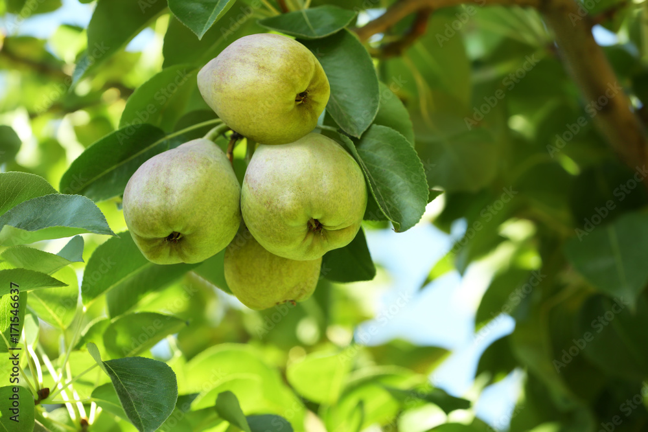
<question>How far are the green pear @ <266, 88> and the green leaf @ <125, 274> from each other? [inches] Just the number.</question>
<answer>7.0</answer>
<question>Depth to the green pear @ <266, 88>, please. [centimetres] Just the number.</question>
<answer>49.2</answer>
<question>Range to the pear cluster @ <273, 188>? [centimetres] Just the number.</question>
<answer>48.3</answer>
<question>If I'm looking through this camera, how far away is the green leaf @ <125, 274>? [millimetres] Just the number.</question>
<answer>591</answer>
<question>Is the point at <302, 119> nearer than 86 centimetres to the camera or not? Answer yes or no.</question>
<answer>yes</answer>
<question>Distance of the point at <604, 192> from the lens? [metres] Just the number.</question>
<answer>0.825</answer>
